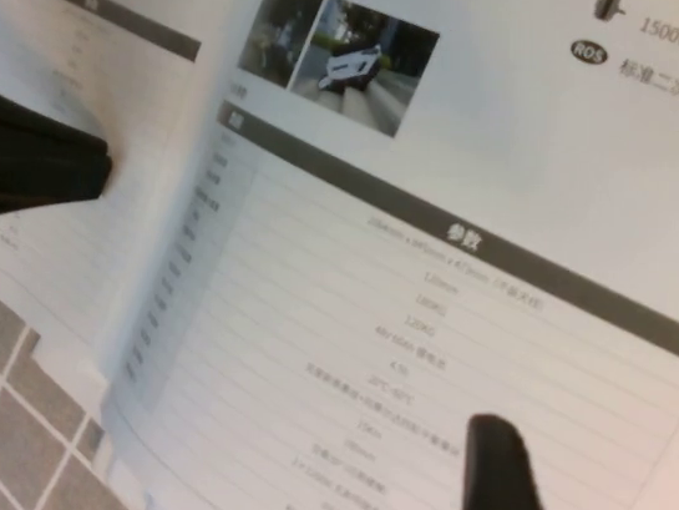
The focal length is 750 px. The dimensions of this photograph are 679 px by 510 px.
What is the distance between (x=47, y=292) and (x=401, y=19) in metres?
0.186

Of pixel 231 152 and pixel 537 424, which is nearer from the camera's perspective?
pixel 537 424

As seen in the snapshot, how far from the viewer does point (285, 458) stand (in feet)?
0.822

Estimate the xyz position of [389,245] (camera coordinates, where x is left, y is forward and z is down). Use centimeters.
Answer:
(-1.6, 23.7, -0.3)

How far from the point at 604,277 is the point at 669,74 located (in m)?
0.057

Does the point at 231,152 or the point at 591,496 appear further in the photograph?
the point at 231,152

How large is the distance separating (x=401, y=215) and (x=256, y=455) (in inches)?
3.77

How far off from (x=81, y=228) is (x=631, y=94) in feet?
0.693

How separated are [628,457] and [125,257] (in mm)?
193

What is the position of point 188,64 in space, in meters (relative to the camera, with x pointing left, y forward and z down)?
(0.055, 0.281, -0.070)

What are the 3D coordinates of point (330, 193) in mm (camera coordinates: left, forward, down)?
(3, 247, -20)

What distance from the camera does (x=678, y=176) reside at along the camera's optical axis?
20.4 cm

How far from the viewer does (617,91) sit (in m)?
0.211

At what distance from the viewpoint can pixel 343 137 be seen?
0.808 ft

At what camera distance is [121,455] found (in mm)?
295

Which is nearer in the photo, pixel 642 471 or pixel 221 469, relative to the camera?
pixel 642 471

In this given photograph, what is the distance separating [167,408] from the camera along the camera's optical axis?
0.907ft

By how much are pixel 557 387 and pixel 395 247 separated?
0.063 m

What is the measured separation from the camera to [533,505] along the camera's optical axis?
89 millimetres

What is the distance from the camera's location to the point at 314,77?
253 millimetres

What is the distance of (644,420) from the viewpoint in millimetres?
206
